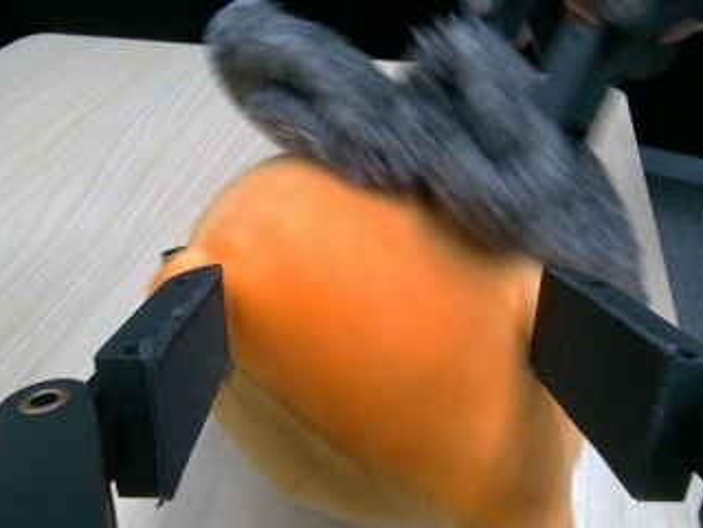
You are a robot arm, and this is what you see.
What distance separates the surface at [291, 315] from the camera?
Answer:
9.0 cm
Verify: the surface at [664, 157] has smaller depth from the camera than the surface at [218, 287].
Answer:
no
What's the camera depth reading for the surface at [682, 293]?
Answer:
106.8 cm
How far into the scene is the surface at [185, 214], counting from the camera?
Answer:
29.2 cm
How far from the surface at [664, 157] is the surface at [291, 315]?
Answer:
145.0 cm
